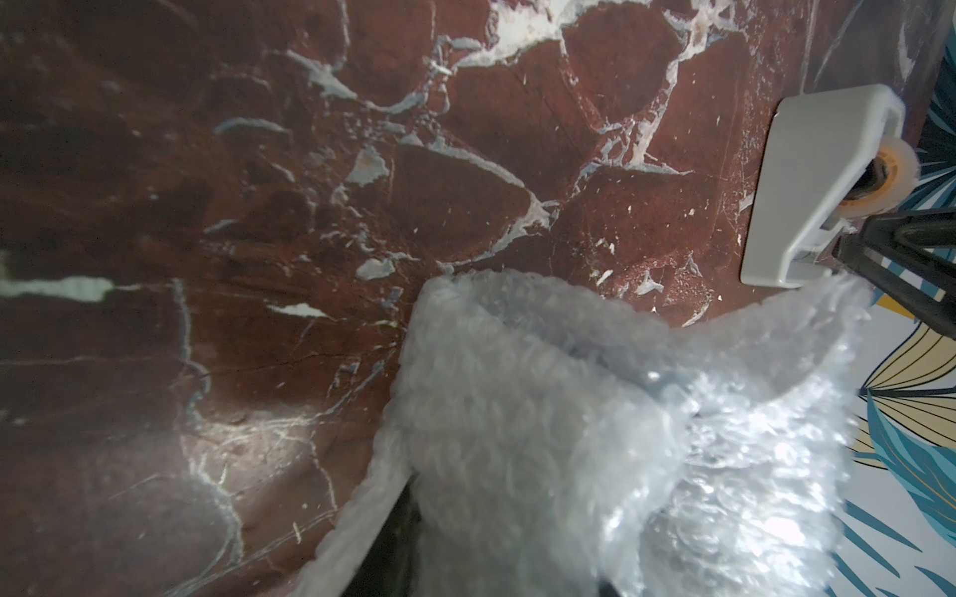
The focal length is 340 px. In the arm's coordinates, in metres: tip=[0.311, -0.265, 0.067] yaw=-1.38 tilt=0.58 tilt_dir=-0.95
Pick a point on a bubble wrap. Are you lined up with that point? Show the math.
Bubble wrap: pixel (549, 471)
Spot straight below the gripper: (413, 403)
Error right in the image ≈ 0.000 m
Error up in the image ≈ 0.023 m, ignoring height (the point only appears below the landing spot because of the viewpoint)
Image right, in the arm's axes = (cos(yaw), sin(yaw)) = (cos(-1.38), sin(-1.38)) = (0.190, -0.982)
Image up, in the arm's axes = (-sin(yaw), cos(yaw)) = (0.982, 0.190)
Move = error right × image right + error up × image up = 0.000 × (0.190, -0.982) + 0.023 × (0.982, 0.190) = (0.023, 0.004) m
Target = tip + move = (0.311, -0.265) + (0.023, 0.004) = (0.334, -0.261) m
Distance to move = √(0.023² + 0.004²) = 0.023 m
Lined up (within 0.02 m)? 0.023 ≥ 0.02, so no
